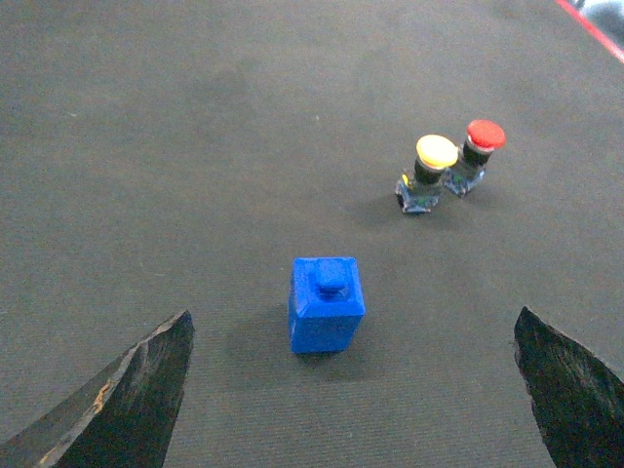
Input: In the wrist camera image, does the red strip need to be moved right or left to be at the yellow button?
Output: left
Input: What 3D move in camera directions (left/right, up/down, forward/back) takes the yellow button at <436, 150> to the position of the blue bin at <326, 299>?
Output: 10.4cm to the left, 12.4cm down and 10.9cm back
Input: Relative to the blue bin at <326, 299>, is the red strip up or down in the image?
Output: up
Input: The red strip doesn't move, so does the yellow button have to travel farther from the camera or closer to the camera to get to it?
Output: farther
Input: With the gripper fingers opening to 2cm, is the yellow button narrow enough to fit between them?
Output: nope
